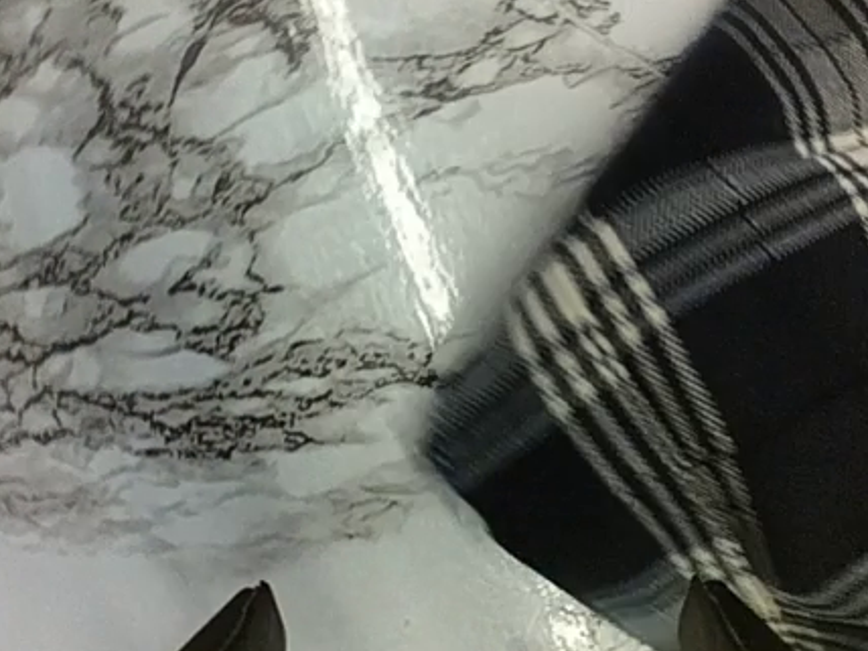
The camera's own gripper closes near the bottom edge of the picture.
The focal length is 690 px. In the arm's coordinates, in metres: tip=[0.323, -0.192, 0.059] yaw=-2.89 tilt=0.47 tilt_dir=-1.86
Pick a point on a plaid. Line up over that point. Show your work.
Plaid: pixel (802, 368)
Going straight down, the gripper lands at: (421, 506)
Error right in the image ≈ 0.064 m
Error up in the image ≈ 0.033 m
Image right, in the arm's axes = (cos(yaw), sin(yaw)) = (cos(-2.89), sin(-2.89)) = (-0.969, -0.249)
Image up, in the arm's axes = (-sin(yaw), cos(yaw)) = (0.249, -0.969)
Move = error right * image right + error up * image up = 0.064 * (-0.969, -0.249) + 0.033 * (0.249, -0.969) = (-0.054, -0.048) m
Target = tip + move = (0.323, -0.192) + (-0.054, -0.048) = (0.269, -0.240) m
Length of the move = sqrt((-0.054)^2 + (-0.048)^2) = 0.072 m
Lined up to begin with (within 0.02 m)? 0.072 >= 0.02, so no
